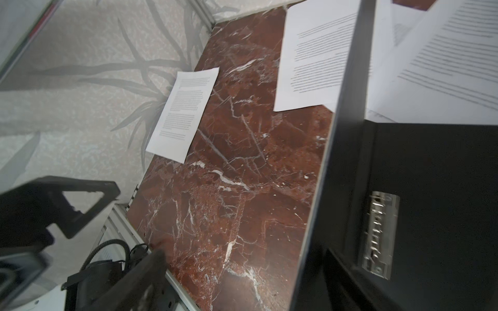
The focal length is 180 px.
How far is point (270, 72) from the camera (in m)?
0.433
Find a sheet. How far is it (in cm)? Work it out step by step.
Position in the image: (175, 130)
Endpoints: (164, 157), (197, 71)
Size in pixels = √((197 - 164)² + (157 - 71)²) = 92 px
Real size ≈ 29.6 cm
Distance from the camera = focal length · real size / size in pixels = 180 · 29.6 / 92 = 57.9 cm
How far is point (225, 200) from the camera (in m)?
0.382
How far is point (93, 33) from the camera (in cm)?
47.1
